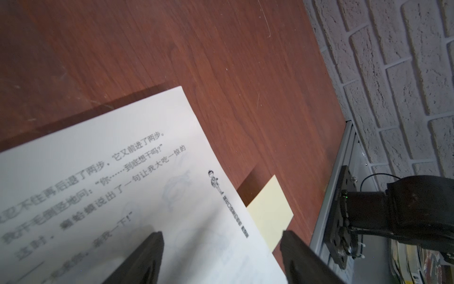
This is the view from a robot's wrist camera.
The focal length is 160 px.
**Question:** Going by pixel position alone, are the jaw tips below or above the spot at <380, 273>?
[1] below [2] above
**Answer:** 2

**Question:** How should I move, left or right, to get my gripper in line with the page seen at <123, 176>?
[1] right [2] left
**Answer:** 2

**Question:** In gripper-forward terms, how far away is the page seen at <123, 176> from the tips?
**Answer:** 1.6 cm

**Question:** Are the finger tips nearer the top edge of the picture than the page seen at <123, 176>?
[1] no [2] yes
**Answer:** 1

